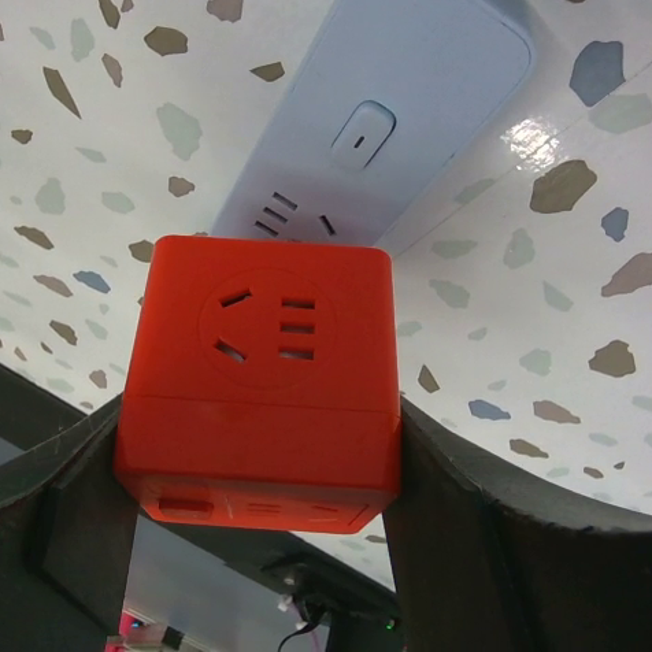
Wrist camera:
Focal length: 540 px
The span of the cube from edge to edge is 0.058 metres.
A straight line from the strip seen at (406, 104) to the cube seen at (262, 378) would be 0.072 metres long.
